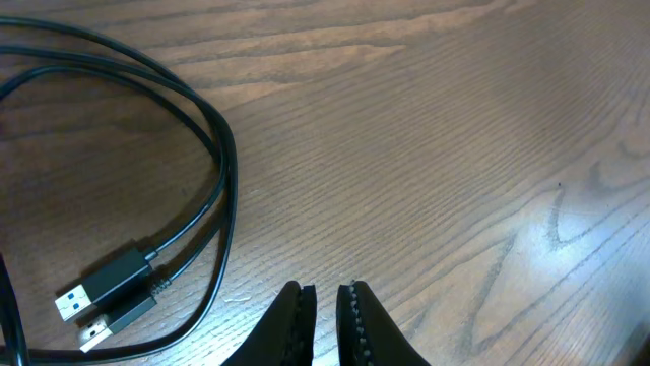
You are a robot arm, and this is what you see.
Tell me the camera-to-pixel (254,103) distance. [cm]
About 20.5 cm.
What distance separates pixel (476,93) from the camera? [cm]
About 28.9 cm.
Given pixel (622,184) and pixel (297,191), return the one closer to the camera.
Pixel (297,191).
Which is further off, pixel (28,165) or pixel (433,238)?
Pixel (433,238).
